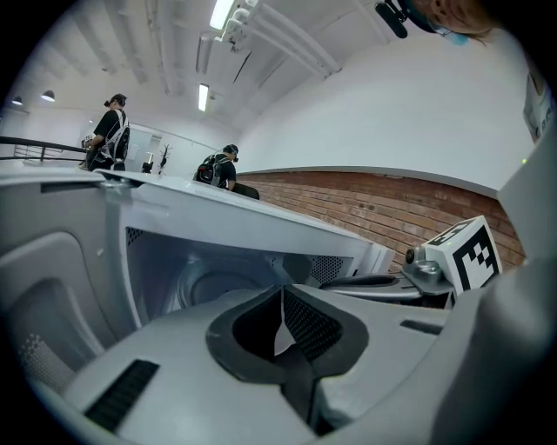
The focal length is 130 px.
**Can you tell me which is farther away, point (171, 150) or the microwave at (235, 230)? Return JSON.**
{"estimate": "point (171, 150)"}

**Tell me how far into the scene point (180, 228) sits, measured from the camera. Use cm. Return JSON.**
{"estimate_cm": 7.7}

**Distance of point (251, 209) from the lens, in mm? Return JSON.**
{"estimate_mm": 97}

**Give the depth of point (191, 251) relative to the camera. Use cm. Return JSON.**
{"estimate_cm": 31.8}

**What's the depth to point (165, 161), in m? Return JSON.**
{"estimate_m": 3.047}

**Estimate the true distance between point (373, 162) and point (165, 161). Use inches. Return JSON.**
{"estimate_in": 192.3}

